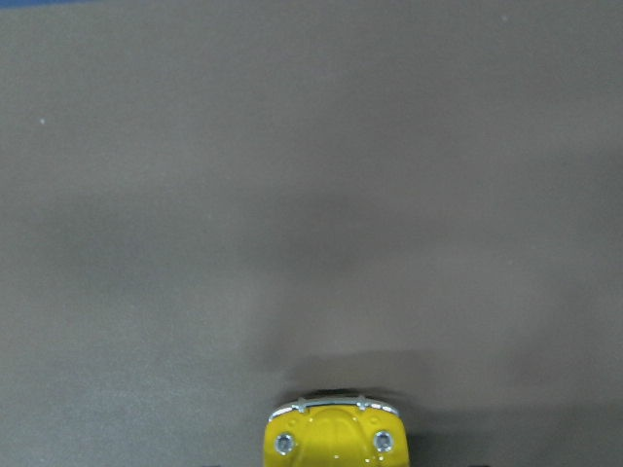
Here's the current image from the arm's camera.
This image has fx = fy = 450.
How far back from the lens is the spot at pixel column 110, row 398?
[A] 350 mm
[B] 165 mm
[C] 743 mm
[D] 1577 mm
[B]
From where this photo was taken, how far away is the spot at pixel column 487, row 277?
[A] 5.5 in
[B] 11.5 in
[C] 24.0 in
[A]
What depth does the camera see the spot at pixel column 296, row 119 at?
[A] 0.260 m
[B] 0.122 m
[B]
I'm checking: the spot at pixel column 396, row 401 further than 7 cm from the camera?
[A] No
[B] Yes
[B]
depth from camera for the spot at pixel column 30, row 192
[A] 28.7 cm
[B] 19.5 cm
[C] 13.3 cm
[C]
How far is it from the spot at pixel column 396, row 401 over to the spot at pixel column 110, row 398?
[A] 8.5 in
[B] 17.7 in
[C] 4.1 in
[C]
